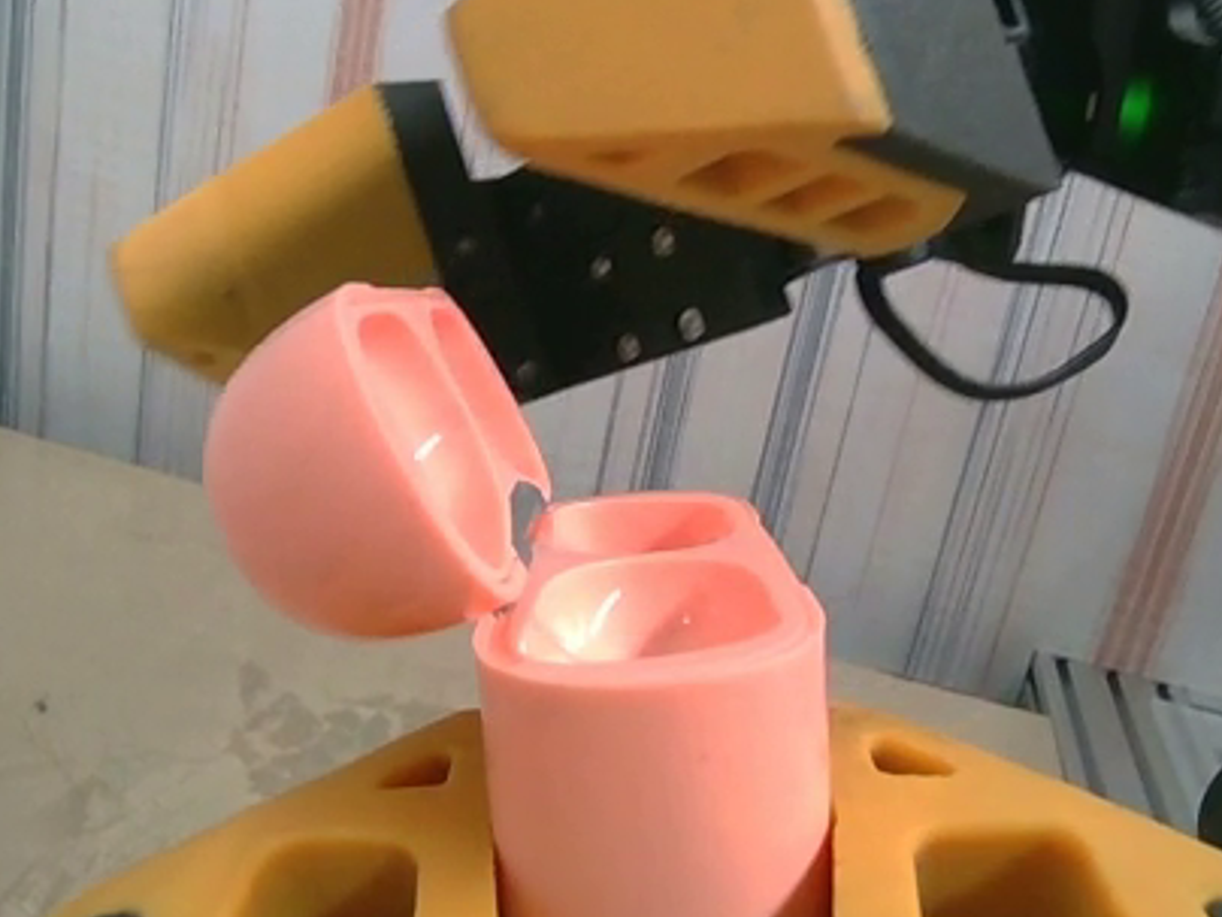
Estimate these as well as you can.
the lid - width (centimeters)	2
